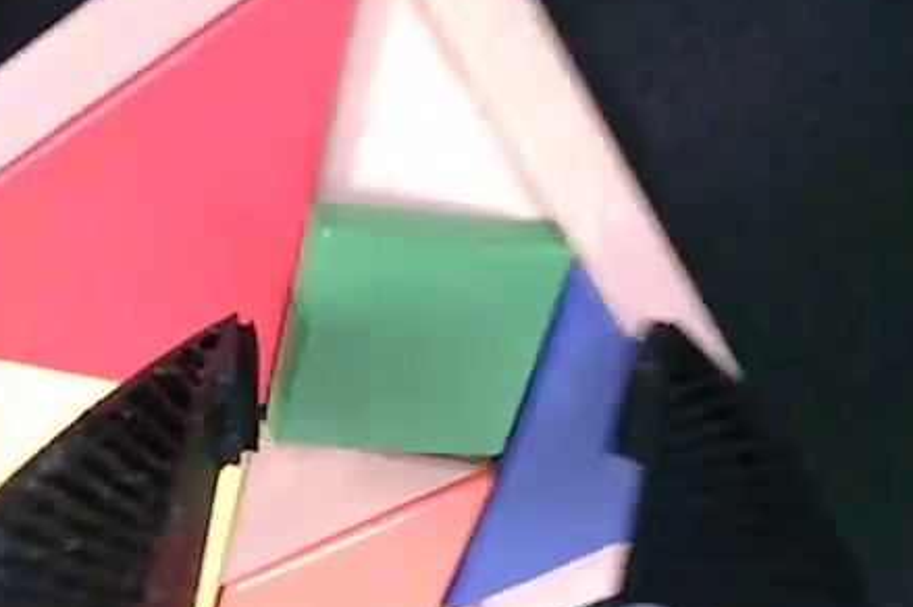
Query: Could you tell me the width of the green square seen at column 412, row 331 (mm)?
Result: The estimated width of the green square seen at column 412, row 331 is 38 mm.
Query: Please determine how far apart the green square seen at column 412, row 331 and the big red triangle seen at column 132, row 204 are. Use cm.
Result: Between the green square seen at column 412, row 331 and the big red triangle seen at column 132, row 204, the distance is 4.4 cm.
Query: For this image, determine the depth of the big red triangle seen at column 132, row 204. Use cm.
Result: The big red triangle seen at column 132, row 204 is at a depth of 13.3 cm.
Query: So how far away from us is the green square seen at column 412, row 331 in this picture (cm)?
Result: The green square seen at column 412, row 331 sits 13.7 cm from the camera.
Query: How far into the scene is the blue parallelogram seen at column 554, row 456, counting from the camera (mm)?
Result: The z-distance from the camera to the blue parallelogram seen at column 554, row 456 is 151 mm.
